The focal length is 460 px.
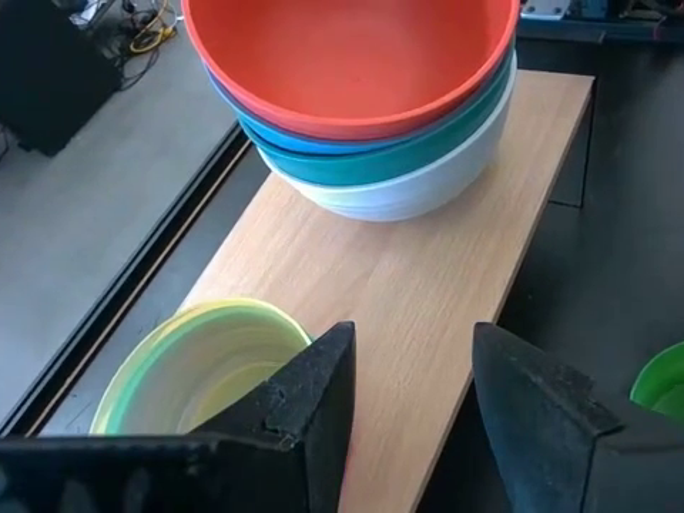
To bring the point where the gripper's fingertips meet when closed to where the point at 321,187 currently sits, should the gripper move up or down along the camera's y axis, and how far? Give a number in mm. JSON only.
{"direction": "up", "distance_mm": 54}

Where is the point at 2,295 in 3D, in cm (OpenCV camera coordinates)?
(-150.8, 17.5, 214.1)

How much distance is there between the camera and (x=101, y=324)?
549mm

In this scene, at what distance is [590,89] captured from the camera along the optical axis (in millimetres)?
292

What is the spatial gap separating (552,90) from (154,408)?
30.6 cm

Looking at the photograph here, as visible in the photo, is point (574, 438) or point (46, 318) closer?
point (574, 438)

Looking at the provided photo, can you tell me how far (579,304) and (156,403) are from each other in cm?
31.8

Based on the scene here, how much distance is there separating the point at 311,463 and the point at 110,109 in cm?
304.4

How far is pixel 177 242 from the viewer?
22.80 inches

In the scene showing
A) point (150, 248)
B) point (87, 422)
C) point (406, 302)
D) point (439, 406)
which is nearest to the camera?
point (439, 406)

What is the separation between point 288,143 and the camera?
0.21 meters

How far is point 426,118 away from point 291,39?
109 millimetres

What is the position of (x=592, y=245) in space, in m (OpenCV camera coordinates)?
(0.218, -0.009, 0.387)

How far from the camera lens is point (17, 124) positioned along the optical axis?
7.959ft

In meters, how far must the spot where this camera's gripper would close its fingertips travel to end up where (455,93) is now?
0.11

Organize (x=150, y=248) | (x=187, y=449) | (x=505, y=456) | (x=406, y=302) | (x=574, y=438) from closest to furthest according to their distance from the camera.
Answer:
(x=187, y=449) → (x=574, y=438) → (x=505, y=456) → (x=406, y=302) → (x=150, y=248)

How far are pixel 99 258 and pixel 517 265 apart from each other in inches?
83.14

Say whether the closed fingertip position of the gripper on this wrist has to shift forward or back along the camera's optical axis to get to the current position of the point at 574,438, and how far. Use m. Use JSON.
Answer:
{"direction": "back", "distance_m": 0.049}

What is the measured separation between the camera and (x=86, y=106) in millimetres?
2651

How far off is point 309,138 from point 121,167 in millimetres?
2424

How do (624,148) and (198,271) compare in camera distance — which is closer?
(624,148)

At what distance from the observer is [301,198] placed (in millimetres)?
332

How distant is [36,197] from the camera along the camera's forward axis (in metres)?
2.46

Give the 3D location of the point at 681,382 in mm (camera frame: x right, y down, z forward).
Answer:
(241, 89, 308)

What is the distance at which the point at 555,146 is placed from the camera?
280 millimetres

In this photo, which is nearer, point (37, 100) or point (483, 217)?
point (483, 217)

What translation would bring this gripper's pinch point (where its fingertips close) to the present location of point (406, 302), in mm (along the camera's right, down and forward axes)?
(20, 7, 157)
